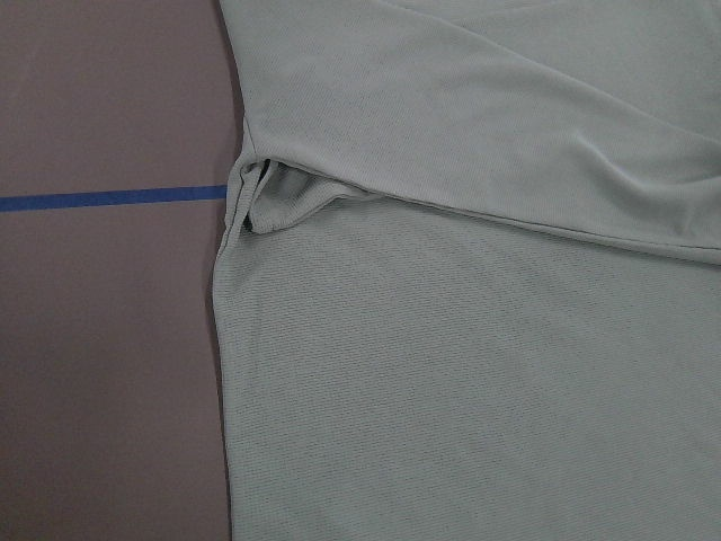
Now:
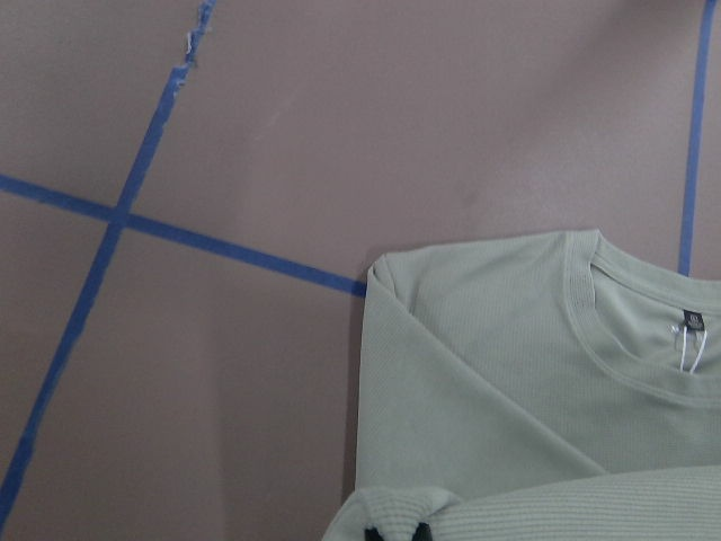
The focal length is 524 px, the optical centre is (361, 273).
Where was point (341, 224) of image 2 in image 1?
[127, 144]
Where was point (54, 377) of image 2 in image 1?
out of view
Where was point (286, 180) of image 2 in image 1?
[57, 122]
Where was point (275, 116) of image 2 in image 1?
[25, 68]
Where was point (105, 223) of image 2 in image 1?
out of view
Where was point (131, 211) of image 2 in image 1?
out of view
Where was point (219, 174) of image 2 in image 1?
out of view
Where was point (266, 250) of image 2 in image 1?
[60, 191]
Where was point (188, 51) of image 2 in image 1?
out of view
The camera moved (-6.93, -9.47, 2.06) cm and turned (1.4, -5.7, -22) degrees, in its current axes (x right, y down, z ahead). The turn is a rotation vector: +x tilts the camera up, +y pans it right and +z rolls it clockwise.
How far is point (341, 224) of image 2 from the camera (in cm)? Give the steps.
In image 1: (127, 144)
Lens distortion: small
Without the rotation = (127, 144) rotated by (-1.4, 5.7, 22) degrees = (247, 96)
Disparity in y = 96 - 224 = -128 px
Pixels from centre = 96 - 273 = -177 px
Depth = (focal length * move down - pixels from centre * move ahead) / disparity = (524 * (-9.47) - (-177) * 2.06) / (-128) = (-4962.28 - (-364.62)) / (-128) = -4597.66 / (-128) = 35.9 cm
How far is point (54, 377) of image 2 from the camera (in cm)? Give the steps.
In image 1: out of view, so can't triangulate
Estimated depth ≈ 30.7 cm
